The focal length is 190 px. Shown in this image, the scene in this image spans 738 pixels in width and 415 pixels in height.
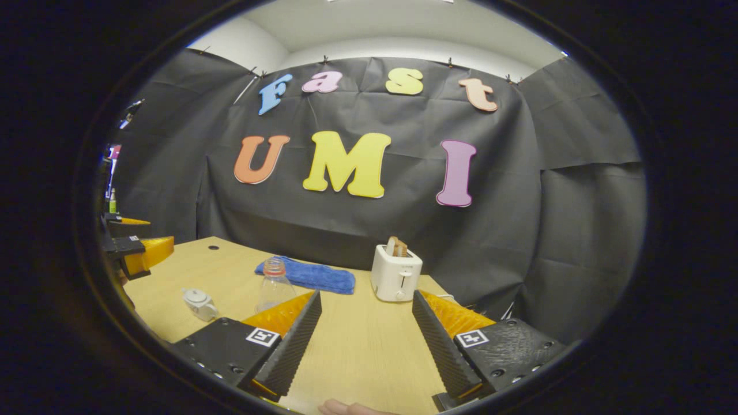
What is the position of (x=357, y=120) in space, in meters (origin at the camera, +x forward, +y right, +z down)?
(0.786, -0.065, -0.497)

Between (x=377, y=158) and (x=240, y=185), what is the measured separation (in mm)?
795

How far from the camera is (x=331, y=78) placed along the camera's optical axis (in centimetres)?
83.7

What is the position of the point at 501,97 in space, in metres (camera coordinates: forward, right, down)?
(0.584, 0.680, -0.683)

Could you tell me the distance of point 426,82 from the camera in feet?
2.423

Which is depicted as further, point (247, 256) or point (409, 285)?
point (247, 256)

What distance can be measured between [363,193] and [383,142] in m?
0.265

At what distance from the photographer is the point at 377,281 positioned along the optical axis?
578mm

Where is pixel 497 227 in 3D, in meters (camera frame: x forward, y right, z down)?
(0.599, 0.495, 0.068)

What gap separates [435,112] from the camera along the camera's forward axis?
71.9 cm

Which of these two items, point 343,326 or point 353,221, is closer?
point 343,326

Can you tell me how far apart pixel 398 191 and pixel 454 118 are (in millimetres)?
483

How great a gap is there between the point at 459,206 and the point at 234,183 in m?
1.184

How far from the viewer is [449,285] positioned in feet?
2.232

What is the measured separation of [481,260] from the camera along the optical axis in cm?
62.5

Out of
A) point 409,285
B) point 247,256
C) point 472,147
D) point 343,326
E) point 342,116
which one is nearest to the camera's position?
point 343,326

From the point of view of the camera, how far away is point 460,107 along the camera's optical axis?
0.678 metres

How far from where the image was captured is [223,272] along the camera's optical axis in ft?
1.527

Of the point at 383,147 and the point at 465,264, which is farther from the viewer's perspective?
the point at 383,147

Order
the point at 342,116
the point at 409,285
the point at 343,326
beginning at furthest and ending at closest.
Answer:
the point at 342,116
the point at 409,285
the point at 343,326

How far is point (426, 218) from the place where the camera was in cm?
70.0

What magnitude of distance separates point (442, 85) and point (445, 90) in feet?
0.177

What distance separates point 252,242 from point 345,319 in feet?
2.471
